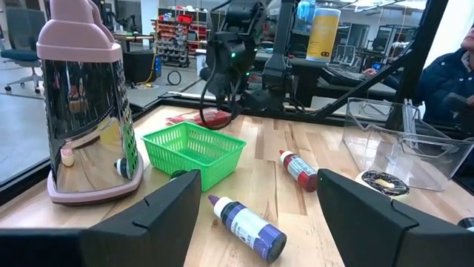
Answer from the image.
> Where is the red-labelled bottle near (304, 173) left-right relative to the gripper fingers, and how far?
It comes to 0.096 meters to the right.
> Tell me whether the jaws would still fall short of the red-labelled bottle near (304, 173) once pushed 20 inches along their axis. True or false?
False
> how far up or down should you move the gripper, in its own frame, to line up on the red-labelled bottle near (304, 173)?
It's 0.138 meters down.
